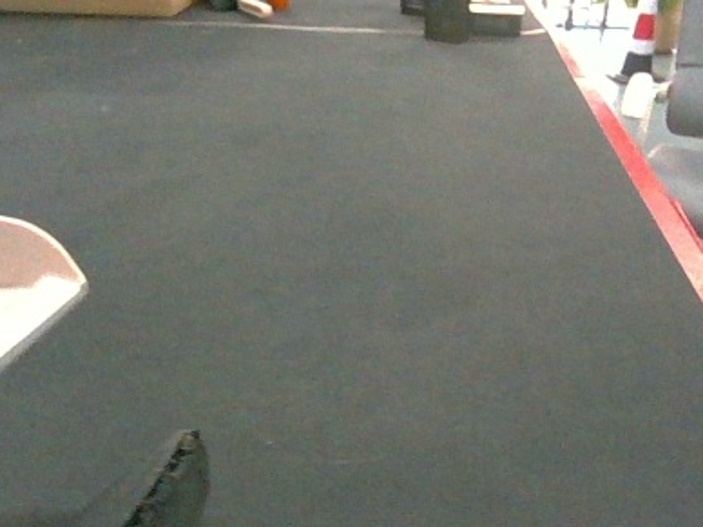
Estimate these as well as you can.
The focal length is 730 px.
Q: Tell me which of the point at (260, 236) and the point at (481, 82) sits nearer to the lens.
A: point at (260, 236)
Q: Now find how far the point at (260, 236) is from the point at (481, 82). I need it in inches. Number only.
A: 21.1
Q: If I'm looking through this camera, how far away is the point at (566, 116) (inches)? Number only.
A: 37.3
